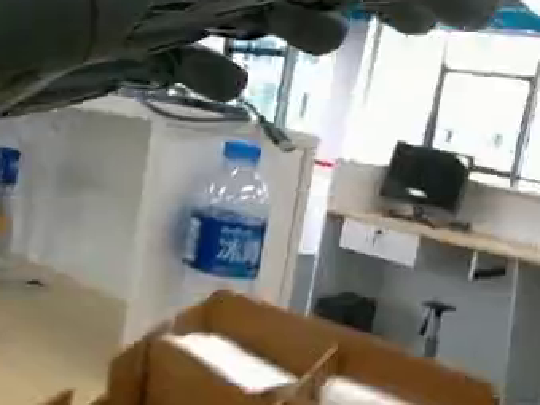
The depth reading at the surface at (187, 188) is 0.60m.
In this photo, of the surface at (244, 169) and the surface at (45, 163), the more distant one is the surface at (45, 163).
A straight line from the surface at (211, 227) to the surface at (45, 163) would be 0.52m long.
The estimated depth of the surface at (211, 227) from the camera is 0.57m.
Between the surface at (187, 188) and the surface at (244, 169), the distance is 0.06m.
